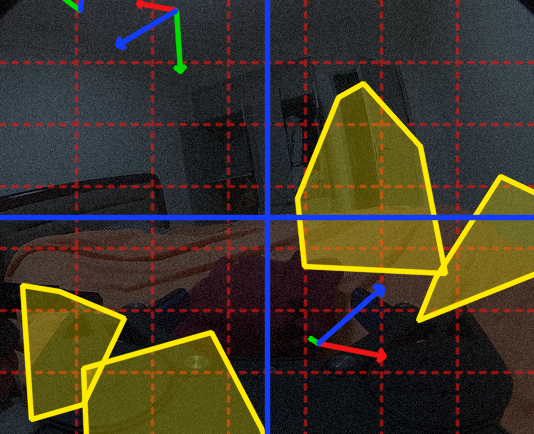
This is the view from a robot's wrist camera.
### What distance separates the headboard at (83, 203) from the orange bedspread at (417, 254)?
about 2.03 m

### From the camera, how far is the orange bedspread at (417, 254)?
about 0.50 m

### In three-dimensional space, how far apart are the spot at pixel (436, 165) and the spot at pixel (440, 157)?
about 0.13 m

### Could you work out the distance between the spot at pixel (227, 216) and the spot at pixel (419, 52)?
about 3.74 m

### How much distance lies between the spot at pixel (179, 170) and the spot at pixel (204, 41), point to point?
about 1.65 m

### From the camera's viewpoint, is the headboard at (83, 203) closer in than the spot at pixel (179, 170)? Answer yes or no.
yes

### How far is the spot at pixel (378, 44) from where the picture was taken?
about 2.30 m

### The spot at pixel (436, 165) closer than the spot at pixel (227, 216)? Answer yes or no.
yes

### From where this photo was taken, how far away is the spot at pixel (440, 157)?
about 2.47 m

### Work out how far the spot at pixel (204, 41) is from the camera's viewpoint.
about 2.25 m

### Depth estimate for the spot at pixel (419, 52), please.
about 2.15 m

